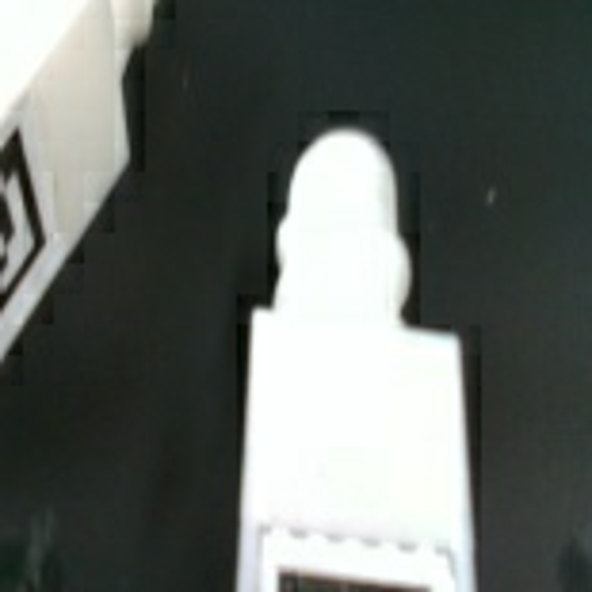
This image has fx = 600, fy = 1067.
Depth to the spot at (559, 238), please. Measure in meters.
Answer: 0.136
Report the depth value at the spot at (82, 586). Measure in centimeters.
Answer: 10.3
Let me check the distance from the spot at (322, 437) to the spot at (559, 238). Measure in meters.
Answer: 0.079
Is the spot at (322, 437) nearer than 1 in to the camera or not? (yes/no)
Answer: No
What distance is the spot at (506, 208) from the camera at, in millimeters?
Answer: 137
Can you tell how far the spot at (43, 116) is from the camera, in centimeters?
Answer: 10.4
